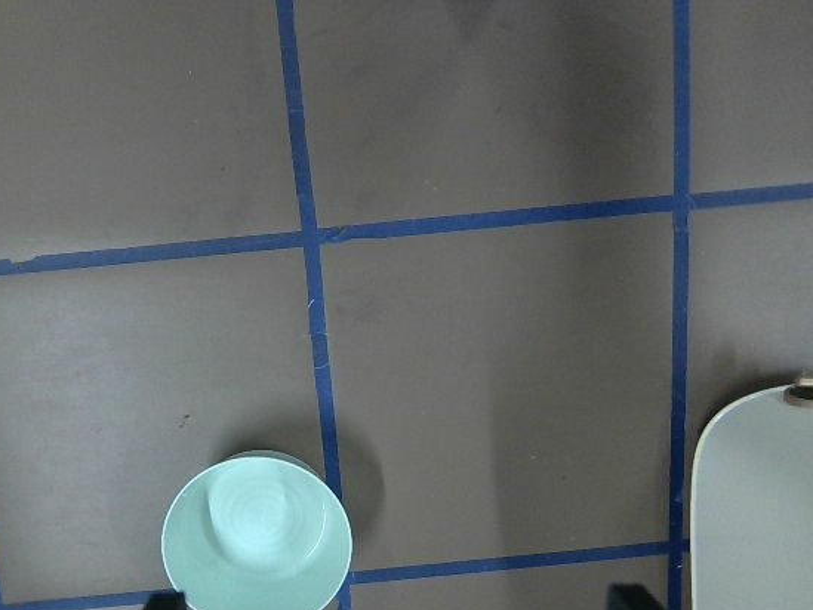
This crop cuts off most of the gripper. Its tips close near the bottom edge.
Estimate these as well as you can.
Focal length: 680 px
1. sideways move needed to align with the mint-green bowl at pixel (255, 533), in cm?
7.4 left
2. From the tips of the fingers, how far forward along the approach axis is the mint-green bowl at pixel (255, 533), in cm?
30.7
